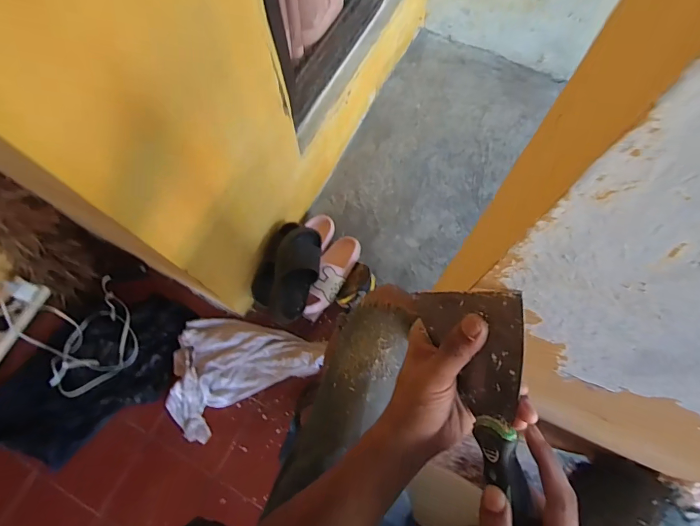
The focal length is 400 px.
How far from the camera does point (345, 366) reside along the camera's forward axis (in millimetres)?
552

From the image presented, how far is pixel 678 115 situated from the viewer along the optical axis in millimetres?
100

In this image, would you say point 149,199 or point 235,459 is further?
point 235,459

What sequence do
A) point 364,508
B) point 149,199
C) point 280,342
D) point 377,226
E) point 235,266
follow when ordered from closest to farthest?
point 364,508
point 149,199
point 235,266
point 280,342
point 377,226

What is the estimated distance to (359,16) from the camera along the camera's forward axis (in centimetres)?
108.9

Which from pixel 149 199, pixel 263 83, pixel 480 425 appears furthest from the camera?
pixel 263 83

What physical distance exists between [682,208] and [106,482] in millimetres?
1310

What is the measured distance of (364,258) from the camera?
1170 mm

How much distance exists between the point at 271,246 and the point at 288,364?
1.044ft

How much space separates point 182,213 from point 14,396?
33.73 inches

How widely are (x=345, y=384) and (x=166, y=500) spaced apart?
82.5 cm

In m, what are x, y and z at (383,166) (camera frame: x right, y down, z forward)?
(0.107, -0.312, 1.301)

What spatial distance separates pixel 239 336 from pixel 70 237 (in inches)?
19.88

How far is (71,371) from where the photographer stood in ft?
3.564

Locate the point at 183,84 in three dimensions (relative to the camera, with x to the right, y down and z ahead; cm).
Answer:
(-23.4, -25.2, 56.7)

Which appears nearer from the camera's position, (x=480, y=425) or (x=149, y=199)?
(x=480, y=425)

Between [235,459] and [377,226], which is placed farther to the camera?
[377,226]

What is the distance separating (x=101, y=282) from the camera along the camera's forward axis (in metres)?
1.135

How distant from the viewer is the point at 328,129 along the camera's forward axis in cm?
108.9

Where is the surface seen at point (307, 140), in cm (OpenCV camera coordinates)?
(-10.7, -31.0, 101.9)

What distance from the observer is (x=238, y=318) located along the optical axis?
3.851 feet

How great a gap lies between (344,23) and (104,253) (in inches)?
34.94

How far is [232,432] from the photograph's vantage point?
1.050m
